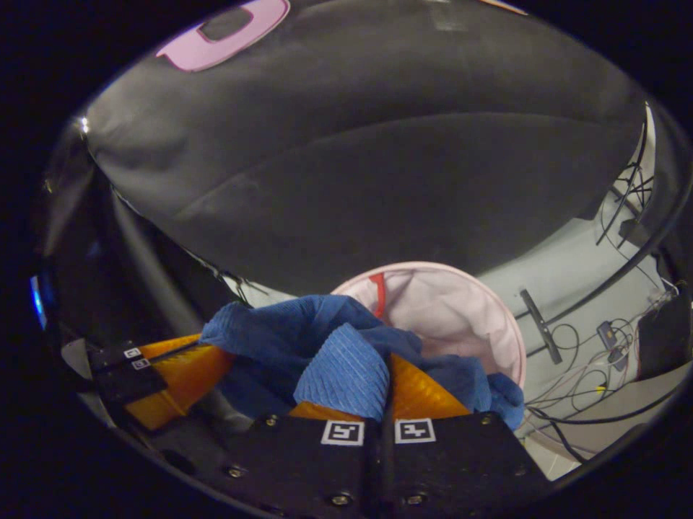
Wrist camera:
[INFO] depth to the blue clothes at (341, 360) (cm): 11.2
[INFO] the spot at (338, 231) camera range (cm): 52.9
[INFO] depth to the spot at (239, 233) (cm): 51.6
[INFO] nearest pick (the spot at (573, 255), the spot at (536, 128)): spot at (536, 128)
